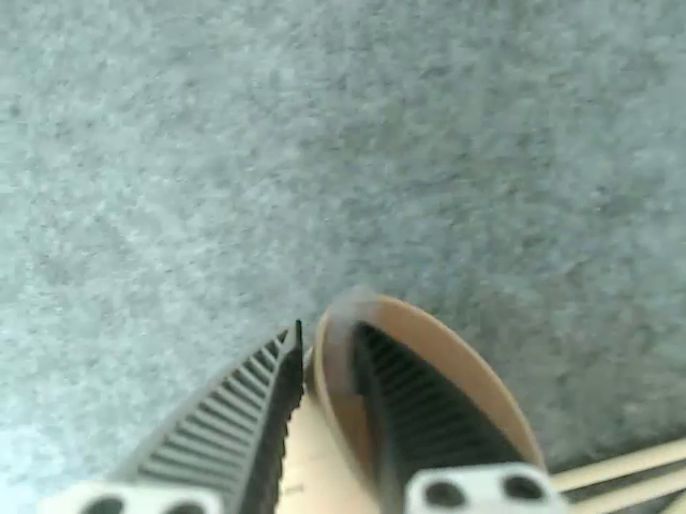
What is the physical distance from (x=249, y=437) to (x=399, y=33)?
0.14 m

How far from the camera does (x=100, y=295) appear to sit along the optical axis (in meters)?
0.19

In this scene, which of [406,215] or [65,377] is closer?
[406,215]

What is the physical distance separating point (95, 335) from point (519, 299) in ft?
0.54

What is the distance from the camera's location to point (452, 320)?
177 millimetres

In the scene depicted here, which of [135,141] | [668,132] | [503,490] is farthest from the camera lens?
[135,141]

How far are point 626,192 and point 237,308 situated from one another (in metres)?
0.14

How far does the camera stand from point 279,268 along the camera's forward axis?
18.2cm

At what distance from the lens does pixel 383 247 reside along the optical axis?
0.18m

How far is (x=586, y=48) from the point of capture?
0.16 metres

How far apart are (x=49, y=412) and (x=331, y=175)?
15.3 cm

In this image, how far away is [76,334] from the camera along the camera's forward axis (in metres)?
0.20

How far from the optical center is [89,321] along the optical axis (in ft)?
0.64

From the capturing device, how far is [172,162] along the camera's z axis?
0.597ft

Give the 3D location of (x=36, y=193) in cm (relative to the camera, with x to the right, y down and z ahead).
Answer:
(-11.9, -2.5, 19.0)

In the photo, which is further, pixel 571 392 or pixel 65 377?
pixel 65 377

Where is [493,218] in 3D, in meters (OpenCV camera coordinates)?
(0.054, -0.014, 0.172)

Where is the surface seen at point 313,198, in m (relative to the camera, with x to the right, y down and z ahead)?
(-0.010, -0.022, 0.178)

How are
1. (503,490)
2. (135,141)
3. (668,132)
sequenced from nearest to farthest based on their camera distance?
(503,490) < (668,132) < (135,141)

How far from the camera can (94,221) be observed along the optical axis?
189mm

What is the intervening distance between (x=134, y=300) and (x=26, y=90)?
3.55 inches

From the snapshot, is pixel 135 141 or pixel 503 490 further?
pixel 135 141

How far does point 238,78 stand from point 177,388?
121 millimetres
